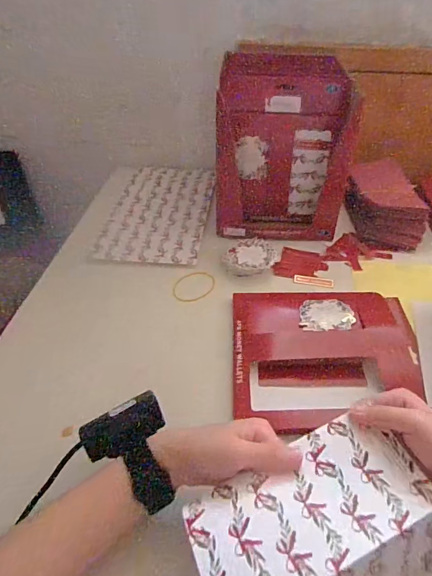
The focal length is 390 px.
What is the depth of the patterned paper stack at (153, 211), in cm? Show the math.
Edges: (92, 257), (213, 173)
True size ~ 27.4 cm
Size in pixels = sqrt((213 - 92)**2 + (257 - 173)**2) = 147 px
Depth = focal length * true size / size in pixels = 390 * 27.4 / 147 = 72.7 cm
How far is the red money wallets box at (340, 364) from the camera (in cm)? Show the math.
Edges: (232, 365), (420, 367)
True size ~ 22.6 cm
Size in pixels = sqrt((420 - 232)**2 + (367 - 365)**2) = 188 px
Depth = focal length * true size / size in pixels = 390 * 22.6 / 188 = 46.9 cm
